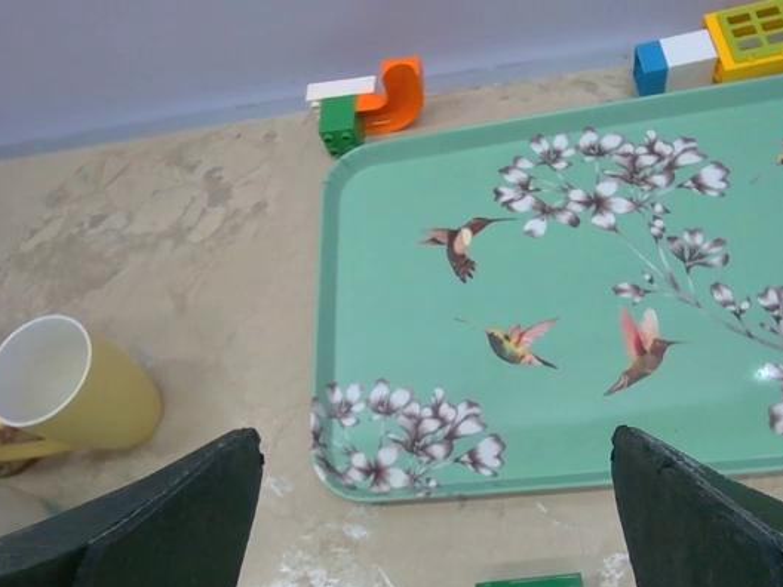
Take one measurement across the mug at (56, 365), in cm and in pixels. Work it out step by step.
Real span ~ 9.9 cm
Opposite edges: (51, 314), (66, 452)
Apparent span = sqrt((66 - 51)**2 + (452 - 314)**2) = 139 px
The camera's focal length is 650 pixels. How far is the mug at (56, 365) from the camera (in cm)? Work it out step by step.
Distance from the camera = focal length * real span / apparent span = 650 * 9.9 / 139 = 46.3 cm
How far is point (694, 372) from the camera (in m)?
0.437
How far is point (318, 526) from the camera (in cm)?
45.4
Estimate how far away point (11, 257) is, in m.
0.617
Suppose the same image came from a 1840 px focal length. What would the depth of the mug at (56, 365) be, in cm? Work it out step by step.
Distance from the camera = focal length * real span / apparent span = 1840 * 9.9 / 139 = 131.1 cm
